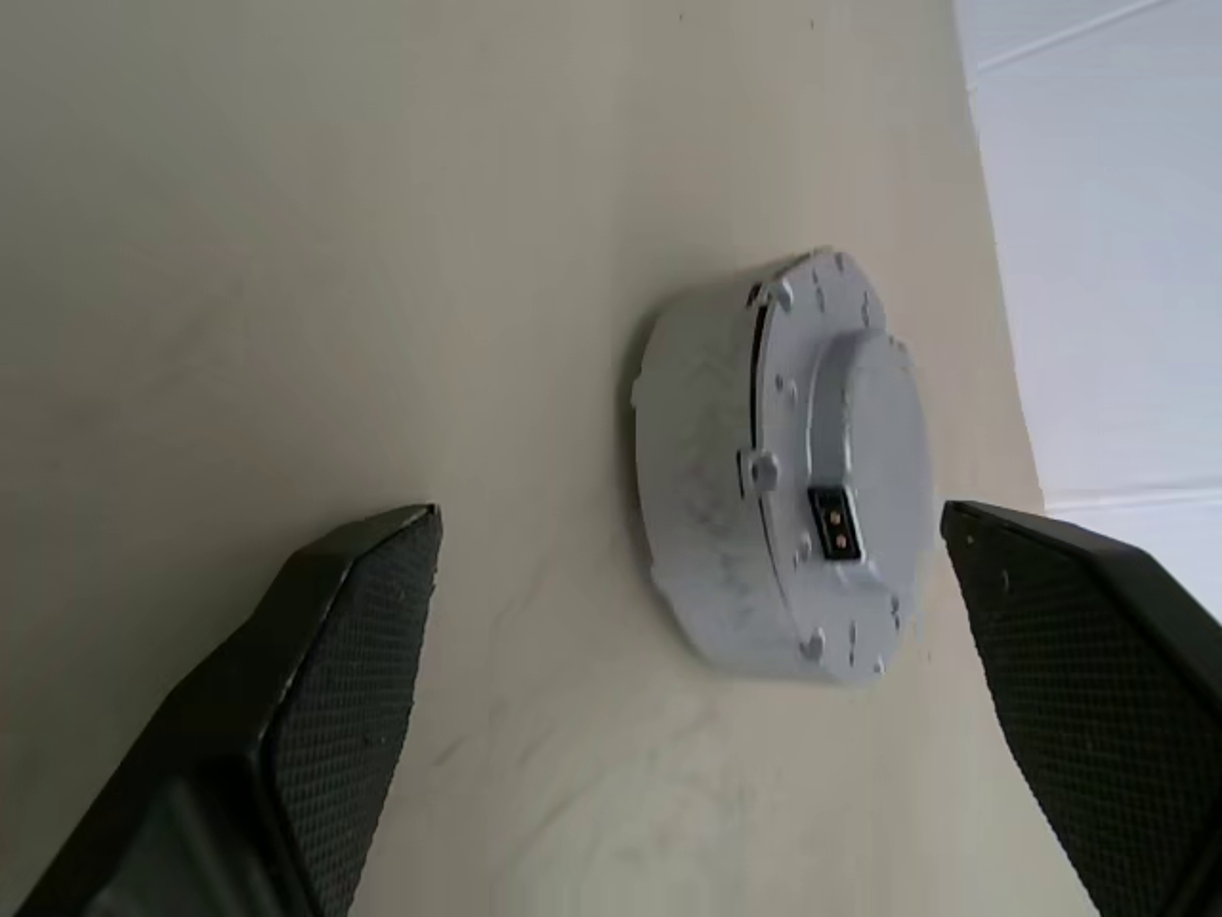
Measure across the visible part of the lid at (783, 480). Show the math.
Real size ≈ 7.8 cm
Edges: (759, 267), (807, 679)
Size in pixels = √((807 − 759)² + (679 − 267)²) = 415 px
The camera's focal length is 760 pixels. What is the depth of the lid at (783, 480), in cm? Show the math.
Distance from the camera = focal length × real size ÷ size in pixels = 760 × 7.8 ÷ 415 = 14.3 cm
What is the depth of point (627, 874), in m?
0.13
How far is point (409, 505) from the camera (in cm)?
10.0
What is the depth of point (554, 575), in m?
0.13
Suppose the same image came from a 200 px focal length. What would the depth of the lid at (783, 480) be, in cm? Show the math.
Distance from the camera = focal length × real size ÷ size in pixels = 200 × 7.8 ÷ 415 = 3.8 cm
